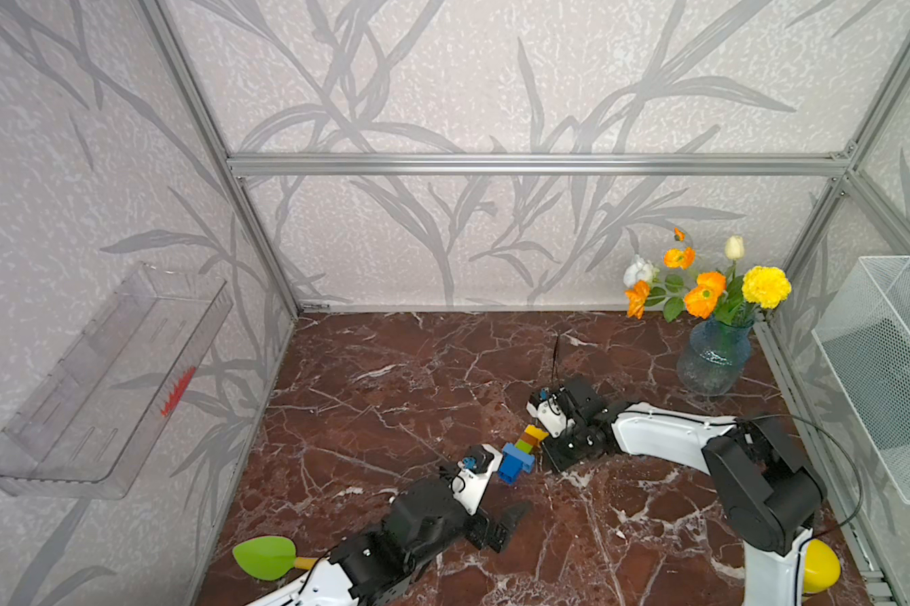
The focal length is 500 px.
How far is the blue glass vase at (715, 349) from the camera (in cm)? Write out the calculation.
Endpoints: (685, 336), (745, 362)
True size ≈ 12.5 cm
Size in the image = √((745 - 685)² + (362 - 336)²) = 65 px
Depth = focal length · true size / size in the image = 500 · 12.5 / 65 = 96.2 cm
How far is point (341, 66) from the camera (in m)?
0.847
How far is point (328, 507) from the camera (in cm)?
91.5
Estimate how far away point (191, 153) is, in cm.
88.6
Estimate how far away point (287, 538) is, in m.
0.875
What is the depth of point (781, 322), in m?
1.243
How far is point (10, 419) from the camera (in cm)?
56.2
